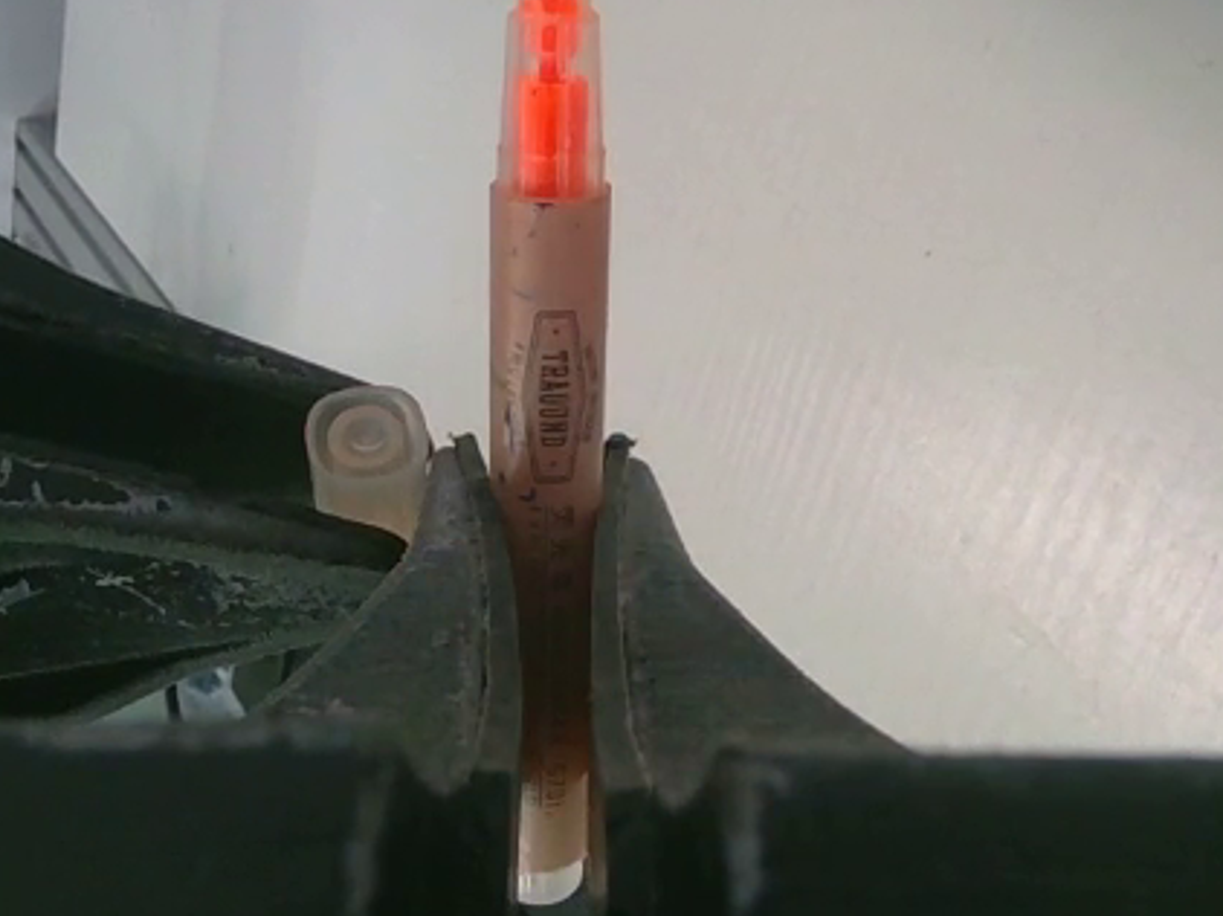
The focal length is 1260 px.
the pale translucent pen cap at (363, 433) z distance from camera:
13 centimeters
